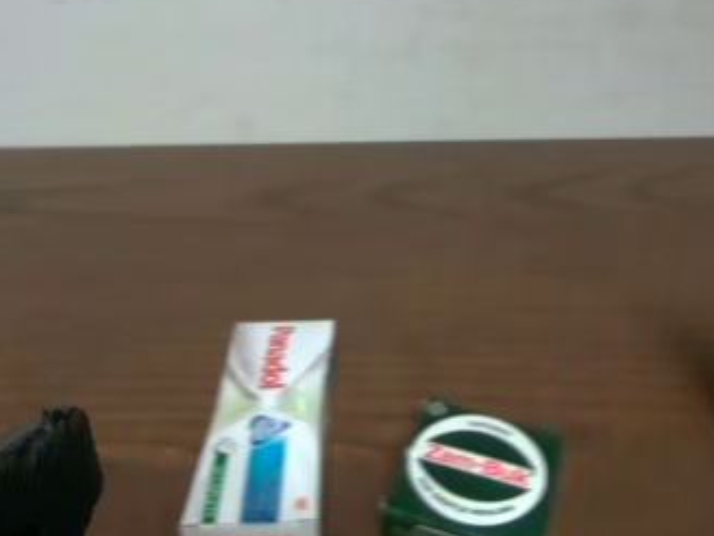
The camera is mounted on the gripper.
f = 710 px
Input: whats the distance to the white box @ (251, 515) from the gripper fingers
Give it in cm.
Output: Around 19.4cm to the white box @ (251, 515).
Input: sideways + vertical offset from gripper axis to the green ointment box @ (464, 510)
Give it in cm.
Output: About 2.0cm right and 15.7cm down.
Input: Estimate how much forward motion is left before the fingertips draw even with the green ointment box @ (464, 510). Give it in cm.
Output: Roughly 11.7cm.
